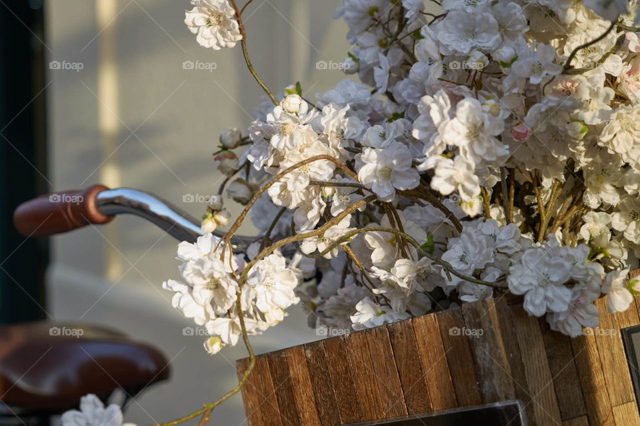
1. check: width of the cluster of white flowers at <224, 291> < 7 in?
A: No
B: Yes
B
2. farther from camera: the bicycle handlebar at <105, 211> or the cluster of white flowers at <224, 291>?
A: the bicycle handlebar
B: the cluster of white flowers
A
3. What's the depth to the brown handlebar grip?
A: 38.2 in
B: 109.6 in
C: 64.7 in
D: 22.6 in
A
